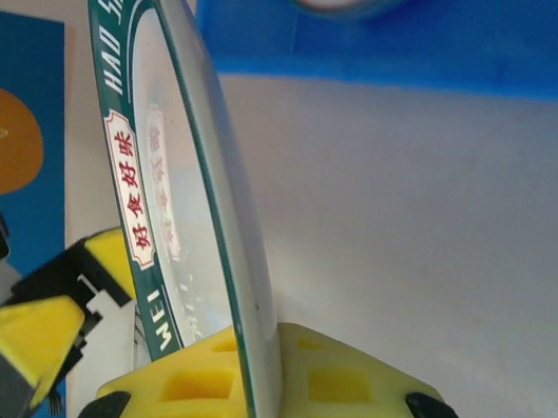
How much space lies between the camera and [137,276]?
204 mm

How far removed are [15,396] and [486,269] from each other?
0.26m

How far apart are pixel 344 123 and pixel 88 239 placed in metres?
0.22

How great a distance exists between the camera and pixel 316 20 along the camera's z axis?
34.6 cm

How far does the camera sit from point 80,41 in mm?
623

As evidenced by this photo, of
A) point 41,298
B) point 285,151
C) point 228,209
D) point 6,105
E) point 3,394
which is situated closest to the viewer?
point 228,209

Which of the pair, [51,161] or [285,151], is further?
[51,161]

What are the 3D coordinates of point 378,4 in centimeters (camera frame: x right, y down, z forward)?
(6.2, -12.9, 25.9)

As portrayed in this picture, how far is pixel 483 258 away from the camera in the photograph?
251 millimetres

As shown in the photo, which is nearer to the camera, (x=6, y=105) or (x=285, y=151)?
(x=285, y=151)

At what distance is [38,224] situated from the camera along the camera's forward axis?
64.2 centimetres

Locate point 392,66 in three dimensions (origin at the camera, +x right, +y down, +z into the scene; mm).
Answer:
(49, -61, 178)

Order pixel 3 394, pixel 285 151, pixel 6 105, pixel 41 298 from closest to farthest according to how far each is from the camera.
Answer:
pixel 3 394 < pixel 41 298 < pixel 285 151 < pixel 6 105

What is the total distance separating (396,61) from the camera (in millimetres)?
177

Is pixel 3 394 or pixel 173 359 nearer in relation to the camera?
pixel 173 359

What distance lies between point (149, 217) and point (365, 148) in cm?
18.7

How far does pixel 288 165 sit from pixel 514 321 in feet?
0.73

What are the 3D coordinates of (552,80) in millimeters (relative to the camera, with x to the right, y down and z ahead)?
(86, -40, 131)

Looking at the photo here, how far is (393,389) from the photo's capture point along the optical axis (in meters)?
0.07

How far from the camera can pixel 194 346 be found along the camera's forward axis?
0.08 metres

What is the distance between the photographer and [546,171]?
222mm

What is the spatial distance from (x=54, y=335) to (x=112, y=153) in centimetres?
9.4

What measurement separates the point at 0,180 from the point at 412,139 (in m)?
0.60
